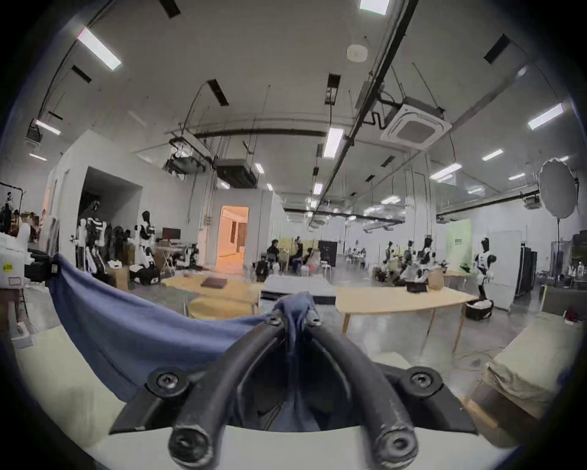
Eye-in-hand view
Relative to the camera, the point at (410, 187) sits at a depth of 556.7 cm.
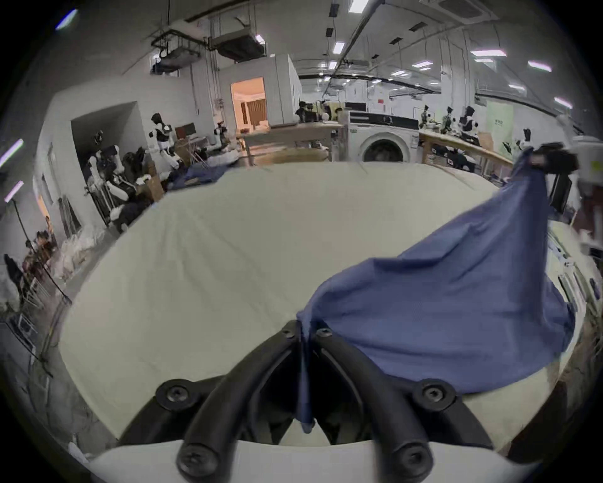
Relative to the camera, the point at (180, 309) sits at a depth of 24.7 cm.
